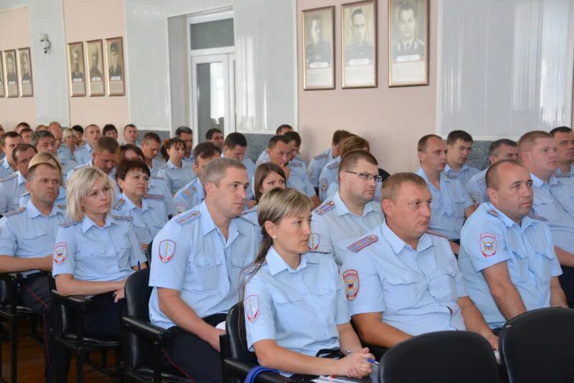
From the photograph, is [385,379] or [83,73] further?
[83,73]

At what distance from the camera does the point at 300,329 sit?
7.01 feet

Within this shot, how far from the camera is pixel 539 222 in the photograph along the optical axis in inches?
115

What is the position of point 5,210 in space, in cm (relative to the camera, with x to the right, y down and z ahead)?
(-222, 15, 492)

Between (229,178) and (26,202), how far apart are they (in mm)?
2081

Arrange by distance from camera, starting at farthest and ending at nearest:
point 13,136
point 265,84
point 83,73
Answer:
point 83,73 → point 265,84 → point 13,136

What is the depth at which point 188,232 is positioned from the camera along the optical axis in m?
2.68

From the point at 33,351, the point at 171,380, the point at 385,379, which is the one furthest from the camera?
the point at 33,351

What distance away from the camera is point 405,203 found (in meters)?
2.46

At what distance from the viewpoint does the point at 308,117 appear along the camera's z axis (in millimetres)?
7449

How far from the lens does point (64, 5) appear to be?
11297 millimetres

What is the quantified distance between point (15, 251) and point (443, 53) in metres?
4.23

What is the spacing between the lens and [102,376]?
3604 millimetres

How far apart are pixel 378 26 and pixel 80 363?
484cm

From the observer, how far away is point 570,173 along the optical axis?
458cm

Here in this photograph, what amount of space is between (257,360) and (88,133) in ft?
22.8

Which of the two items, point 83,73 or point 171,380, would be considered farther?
point 83,73

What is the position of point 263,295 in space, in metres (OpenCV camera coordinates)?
(-0.08, 0.35, 2.09)

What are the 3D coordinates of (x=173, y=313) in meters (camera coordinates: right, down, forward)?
(-0.45, 0.49, 2.51)

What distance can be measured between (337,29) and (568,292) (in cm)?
428

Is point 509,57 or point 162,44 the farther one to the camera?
point 162,44

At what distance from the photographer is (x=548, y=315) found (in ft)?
6.19

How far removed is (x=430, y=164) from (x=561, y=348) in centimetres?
289
